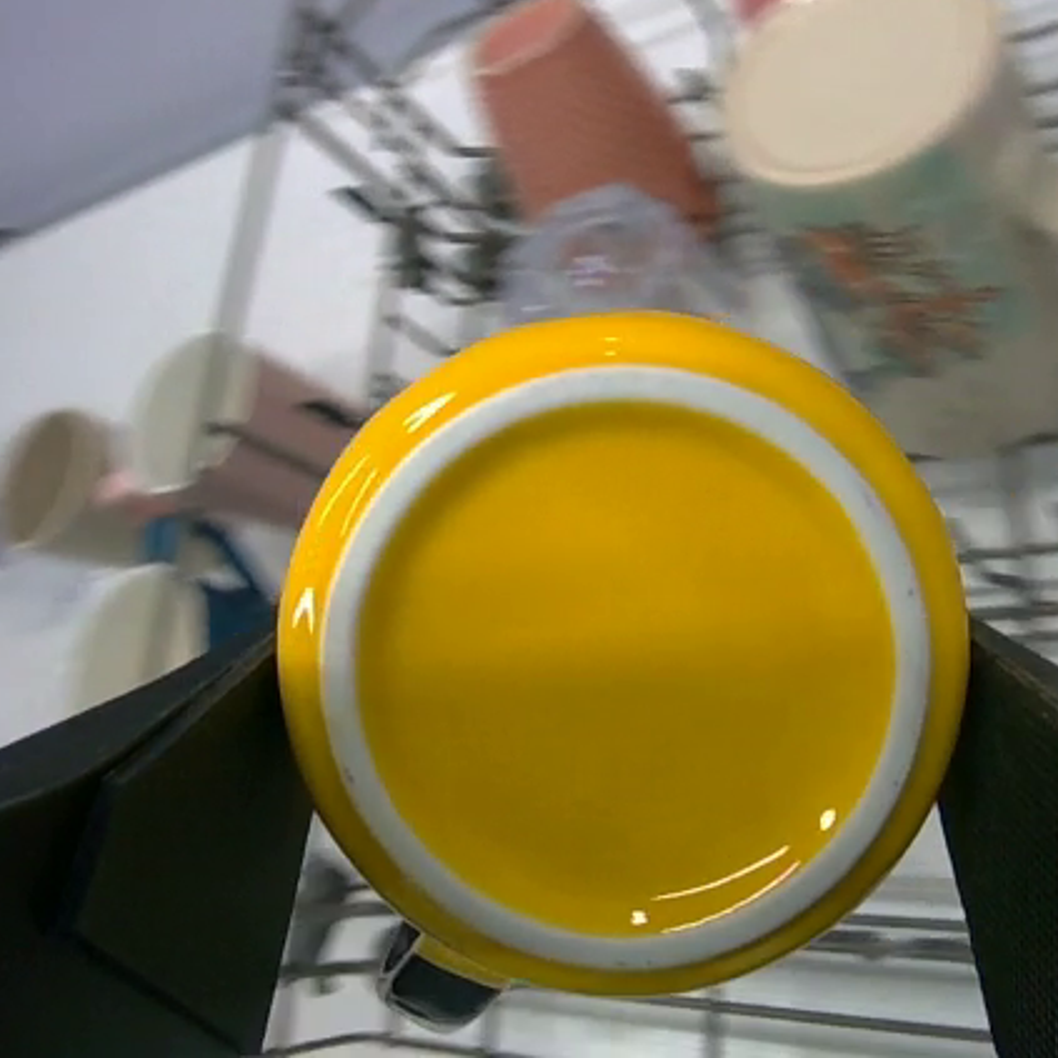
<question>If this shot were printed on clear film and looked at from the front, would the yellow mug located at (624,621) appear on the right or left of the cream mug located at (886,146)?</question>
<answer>left</answer>
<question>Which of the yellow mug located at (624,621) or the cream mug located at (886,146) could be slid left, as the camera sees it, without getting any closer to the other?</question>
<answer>the yellow mug</answer>
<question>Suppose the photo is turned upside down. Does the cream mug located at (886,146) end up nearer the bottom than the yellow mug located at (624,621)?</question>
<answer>yes</answer>
